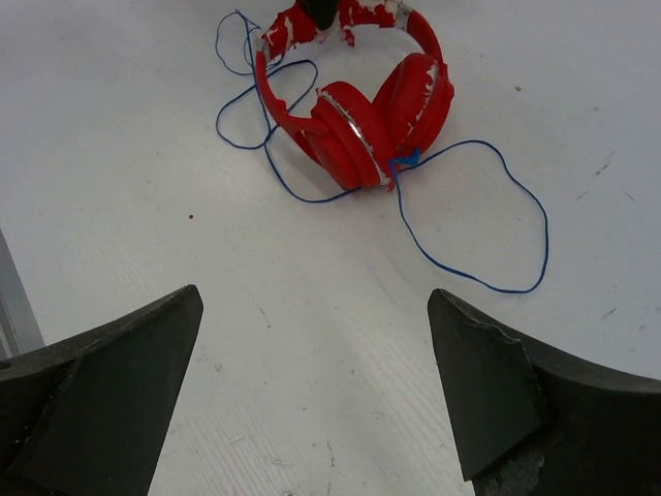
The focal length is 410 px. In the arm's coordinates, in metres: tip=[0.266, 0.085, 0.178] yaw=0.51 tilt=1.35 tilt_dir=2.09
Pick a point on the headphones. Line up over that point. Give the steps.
Headphones: at (356, 136)
Where the gripper would land: (329, 376)
Gap right in the picture ~ 0.022 m
Gap up in the picture ~ 0.155 m
Picture right, in the arm's axes = (cos(yaw), sin(yaw)) = (cos(0.51), sin(0.51)) = (0.873, 0.488)
Picture up, in the arm's axes = (-sin(yaw), cos(yaw)) = (-0.488, 0.873)
Move = gap right * picture right + gap up * picture up = 0.022 * (0.873, 0.488) + 0.155 * (-0.488, 0.873) = (-0.056, 0.146) m
New position = tip + move = (0.266, 0.085) + (-0.056, 0.146) = (0.210, 0.231) m
Distance to move = sqrt((-0.056)**2 + 0.146**2) = 0.156 m
Lined up to begin with (within 0.02 m)? 0.156 >= 0.02, so no
